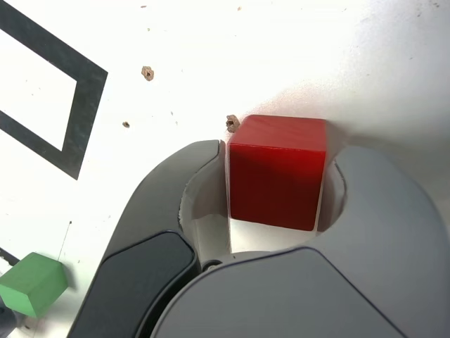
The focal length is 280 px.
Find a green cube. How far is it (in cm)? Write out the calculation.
Pixel: (31, 285)
Edge pixels: (13, 267), (54, 302)
Span in pixels = √((54 - 13)² + (302 - 267)²) = 54 px
Physical span ≈ 5.3 cm
Depth = focal length × physical span / span in pixels = 280 × 5.3 / 54 = 27.5 cm
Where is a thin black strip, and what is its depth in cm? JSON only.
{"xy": [89, 77], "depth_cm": 16.7}
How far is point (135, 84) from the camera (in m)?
0.16
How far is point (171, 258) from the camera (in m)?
0.07
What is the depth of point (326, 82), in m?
0.13
